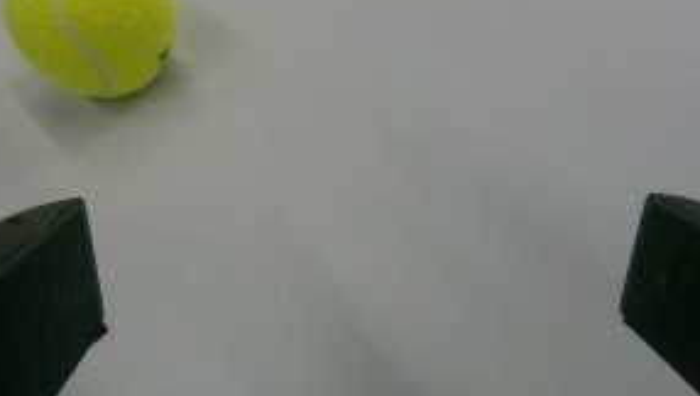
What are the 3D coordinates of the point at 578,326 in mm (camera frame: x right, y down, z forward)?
(72, 41, 170)

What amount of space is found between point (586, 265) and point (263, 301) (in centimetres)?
11.0

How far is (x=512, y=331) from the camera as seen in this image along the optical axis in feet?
0.554

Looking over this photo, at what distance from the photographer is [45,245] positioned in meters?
0.074

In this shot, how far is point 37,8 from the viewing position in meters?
0.190

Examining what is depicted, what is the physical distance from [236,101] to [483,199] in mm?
115

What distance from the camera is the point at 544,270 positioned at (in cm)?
18.2

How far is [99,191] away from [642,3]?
26.9 cm

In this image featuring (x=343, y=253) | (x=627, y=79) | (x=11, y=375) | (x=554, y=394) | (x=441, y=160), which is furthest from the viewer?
(x=627, y=79)

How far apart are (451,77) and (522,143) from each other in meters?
0.047

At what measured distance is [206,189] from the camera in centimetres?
20.5

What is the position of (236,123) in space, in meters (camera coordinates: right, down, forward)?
(-0.049, -0.032, 0.228)

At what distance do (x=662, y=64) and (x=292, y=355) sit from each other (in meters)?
0.207

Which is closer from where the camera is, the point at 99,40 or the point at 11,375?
the point at 11,375

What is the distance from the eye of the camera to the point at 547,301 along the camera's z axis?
17.5cm

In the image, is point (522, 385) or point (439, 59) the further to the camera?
point (439, 59)

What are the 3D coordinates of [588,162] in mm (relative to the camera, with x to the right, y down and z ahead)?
(92, -14, 211)

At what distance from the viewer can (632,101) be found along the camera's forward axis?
23.2 centimetres

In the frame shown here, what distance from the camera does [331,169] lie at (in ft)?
0.692

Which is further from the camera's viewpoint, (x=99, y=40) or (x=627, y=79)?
(x=627, y=79)

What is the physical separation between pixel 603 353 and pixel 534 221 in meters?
0.051

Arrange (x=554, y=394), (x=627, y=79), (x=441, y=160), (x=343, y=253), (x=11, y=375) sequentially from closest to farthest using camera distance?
(x=11, y=375) → (x=554, y=394) → (x=343, y=253) → (x=441, y=160) → (x=627, y=79)

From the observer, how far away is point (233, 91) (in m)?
0.240
